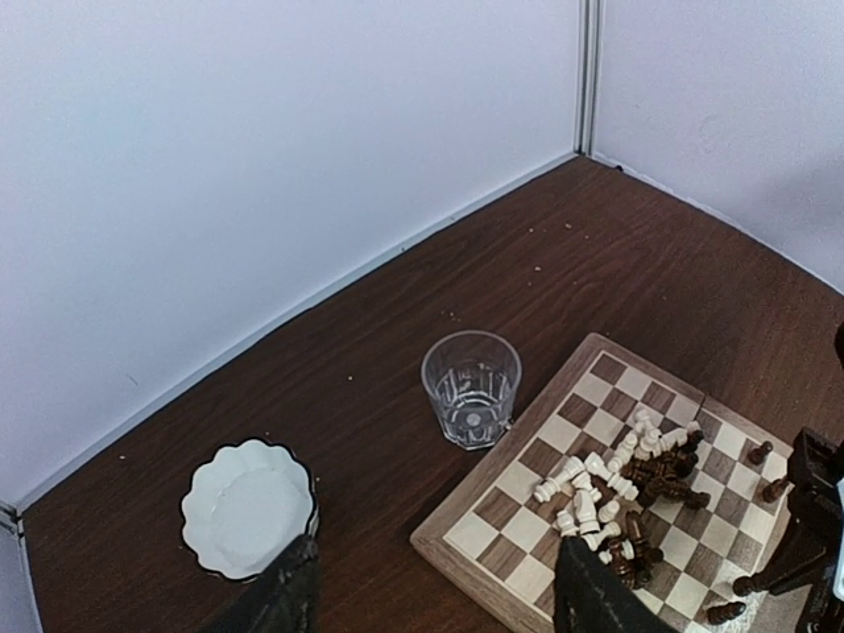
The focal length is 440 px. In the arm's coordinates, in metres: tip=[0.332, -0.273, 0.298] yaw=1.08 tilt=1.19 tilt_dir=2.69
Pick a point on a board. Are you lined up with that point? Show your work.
Board: at (491, 537)
Spot straight below the gripper: below the image
Gap right in the image ≈ 0.013 m
Gap up in the image ≈ 0.084 m
Image right, in the arm's axes = (cos(yaw), sin(yaw)) = (cos(1.08), sin(1.08)) = (0.471, 0.882)
Image up, in the arm's axes = (-sin(yaw), cos(yaw)) = (-0.882, 0.471)
Move = gap right · image right + gap up · image up = 0.013 · (0.471, 0.882) + 0.084 · (-0.882, 0.471) = (-0.068, 0.051) m
Goal = tip + move = (0.332, -0.273) + (-0.068, 0.051) = (0.264, -0.222) m
Length of the move = √((-0.068)² + 0.051²) = 0.085 m
Lined up (within 0.02 m)? 0.085 ≥ 0.02, so no
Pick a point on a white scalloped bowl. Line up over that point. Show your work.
White scalloped bowl: at (251, 501)
Spot straight below the gripper: below the image
Gap right in the image ≈ -0.215 m
Gap up in the image ≈ 0.120 m
Image right, in the arm's axes = (cos(yaw), sin(yaw)) = (cos(1.08), sin(1.08)) = (0.471, 0.882)
Image up, in the arm's axes = (-sin(yaw), cos(yaw)) = (-0.882, 0.471)
Move = gap right · image right + gap up · image up = -0.215 · (0.471, 0.882) + 0.120 · (-0.882, 0.471) = (-0.207, -0.133) m
Goal = tip + move = (0.332, -0.273) + (-0.207, -0.133) = (0.125, -0.406) m
Length of the move = √((-0.207)² + (-0.133)²) = 0.246 m
Lined up to begin with (within 0.02 m)? 0.246 ≥ 0.02, so no
